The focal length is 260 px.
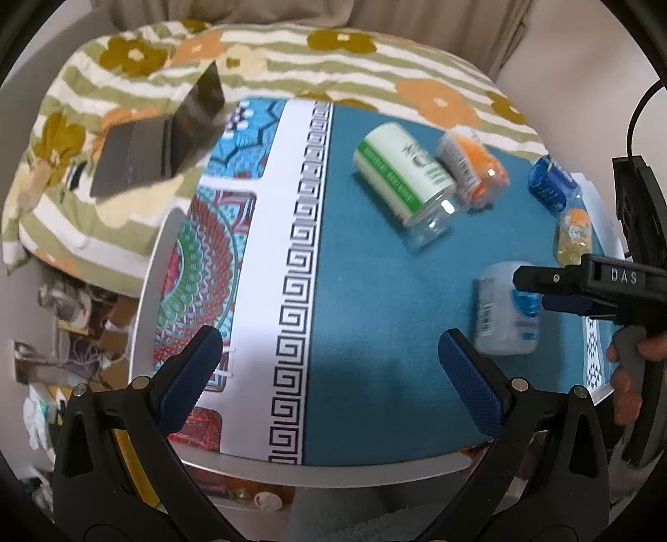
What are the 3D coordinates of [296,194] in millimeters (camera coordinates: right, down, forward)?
(-34, -60, 241)

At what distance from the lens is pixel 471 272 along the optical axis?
0.768 ft

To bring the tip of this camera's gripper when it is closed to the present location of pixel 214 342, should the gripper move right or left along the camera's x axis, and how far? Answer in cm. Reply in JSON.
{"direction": "left", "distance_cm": 5.0}

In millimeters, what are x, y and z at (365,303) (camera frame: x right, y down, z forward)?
(28, 39, 210)

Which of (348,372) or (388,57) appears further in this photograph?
(388,57)

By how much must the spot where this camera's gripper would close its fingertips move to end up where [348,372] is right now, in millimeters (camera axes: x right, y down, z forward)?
(13, 56, 56)

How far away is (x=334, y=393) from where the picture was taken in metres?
0.179

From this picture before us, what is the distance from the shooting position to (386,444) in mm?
164

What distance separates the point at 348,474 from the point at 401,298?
0.157 m

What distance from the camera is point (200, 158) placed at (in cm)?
46.6

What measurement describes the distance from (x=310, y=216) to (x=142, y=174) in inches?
18.19

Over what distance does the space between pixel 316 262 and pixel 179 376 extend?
0.519 feet

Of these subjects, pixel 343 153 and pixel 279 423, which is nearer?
pixel 279 423

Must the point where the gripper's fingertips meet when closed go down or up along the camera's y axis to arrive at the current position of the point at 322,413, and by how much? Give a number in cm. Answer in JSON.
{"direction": "down", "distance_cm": 8.6}

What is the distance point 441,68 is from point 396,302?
1.022m

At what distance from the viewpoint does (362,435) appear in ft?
0.545

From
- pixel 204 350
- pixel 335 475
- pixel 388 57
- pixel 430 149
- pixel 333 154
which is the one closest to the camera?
pixel 204 350

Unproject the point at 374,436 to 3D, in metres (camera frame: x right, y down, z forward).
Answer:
(0.034, 0.144, 0.166)

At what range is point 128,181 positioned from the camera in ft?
1.333

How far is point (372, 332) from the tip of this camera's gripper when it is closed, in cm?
8.3

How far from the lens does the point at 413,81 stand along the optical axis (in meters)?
0.672

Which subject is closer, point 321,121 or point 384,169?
point 384,169

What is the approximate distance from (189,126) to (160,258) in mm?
465

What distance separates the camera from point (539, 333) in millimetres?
217

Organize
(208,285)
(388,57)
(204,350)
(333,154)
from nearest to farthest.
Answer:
(204,350), (208,285), (333,154), (388,57)

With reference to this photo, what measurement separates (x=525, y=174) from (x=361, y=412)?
1.364 ft

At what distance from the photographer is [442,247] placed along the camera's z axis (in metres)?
0.240
